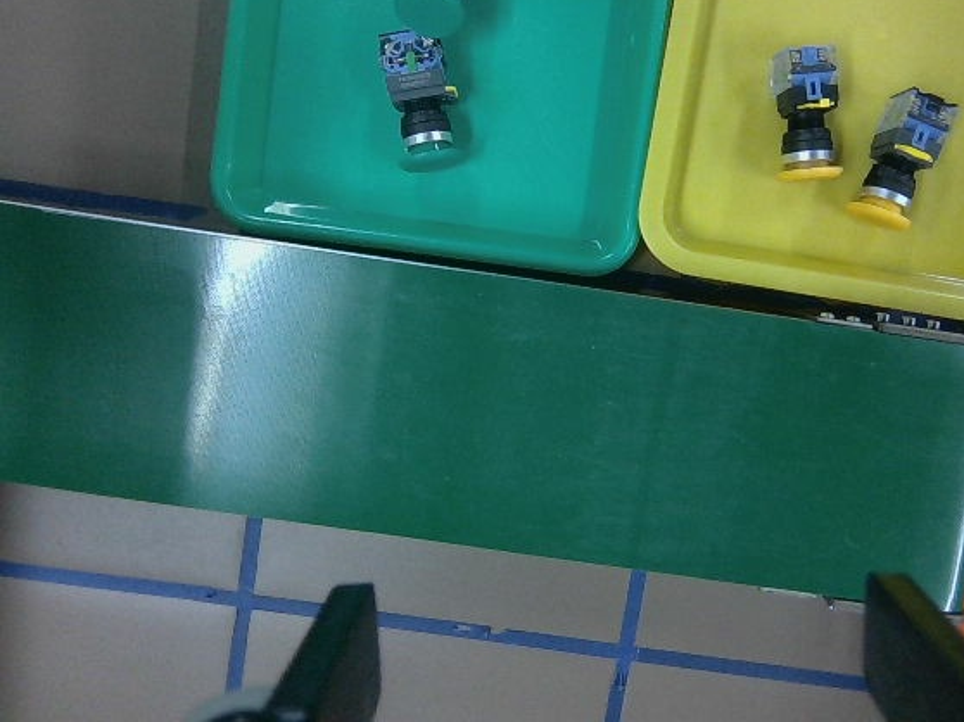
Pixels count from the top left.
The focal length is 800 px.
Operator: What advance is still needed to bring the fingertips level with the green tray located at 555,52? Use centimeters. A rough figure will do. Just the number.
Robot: 35
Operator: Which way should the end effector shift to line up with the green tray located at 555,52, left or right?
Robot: left
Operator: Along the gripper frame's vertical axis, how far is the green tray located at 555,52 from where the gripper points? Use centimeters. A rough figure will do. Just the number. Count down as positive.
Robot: -18
